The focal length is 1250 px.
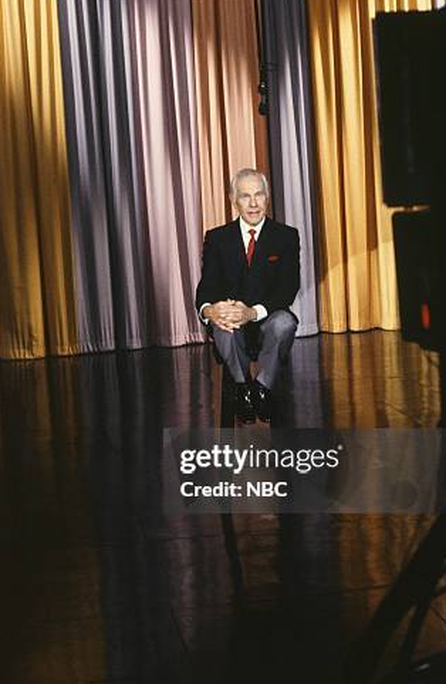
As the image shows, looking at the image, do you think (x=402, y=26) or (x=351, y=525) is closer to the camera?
(x=402, y=26)

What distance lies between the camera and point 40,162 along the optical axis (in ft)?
29.4

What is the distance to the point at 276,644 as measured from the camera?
3.04m

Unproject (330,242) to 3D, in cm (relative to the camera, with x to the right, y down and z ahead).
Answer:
(80, -74, 936)

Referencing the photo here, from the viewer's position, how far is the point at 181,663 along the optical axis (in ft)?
9.69

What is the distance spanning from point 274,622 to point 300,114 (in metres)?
6.46

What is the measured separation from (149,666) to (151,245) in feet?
21.0

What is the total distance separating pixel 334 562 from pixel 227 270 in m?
1.91

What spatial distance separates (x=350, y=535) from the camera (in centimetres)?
398

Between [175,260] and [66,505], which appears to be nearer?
[66,505]

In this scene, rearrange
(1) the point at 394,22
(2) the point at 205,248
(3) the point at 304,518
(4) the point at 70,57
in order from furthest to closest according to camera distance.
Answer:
(4) the point at 70,57, (2) the point at 205,248, (3) the point at 304,518, (1) the point at 394,22

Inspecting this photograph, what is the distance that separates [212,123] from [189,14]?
0.79 meters

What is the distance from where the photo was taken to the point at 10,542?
13.4 ft

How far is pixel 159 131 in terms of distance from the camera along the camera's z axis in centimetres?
905

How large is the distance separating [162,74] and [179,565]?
232 inches

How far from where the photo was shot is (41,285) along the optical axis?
9.14 meters

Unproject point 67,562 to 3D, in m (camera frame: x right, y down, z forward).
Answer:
(-0.47, 0.67, 3.83)

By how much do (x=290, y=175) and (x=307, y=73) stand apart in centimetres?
76

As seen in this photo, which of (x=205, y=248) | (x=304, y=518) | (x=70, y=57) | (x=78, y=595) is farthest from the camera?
(x=70, y=57)

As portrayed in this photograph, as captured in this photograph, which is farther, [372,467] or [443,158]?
[372,467]

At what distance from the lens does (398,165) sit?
98.6 inches

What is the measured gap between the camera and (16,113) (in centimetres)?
891

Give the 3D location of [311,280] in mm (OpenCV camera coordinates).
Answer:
(665, -457, 9363)
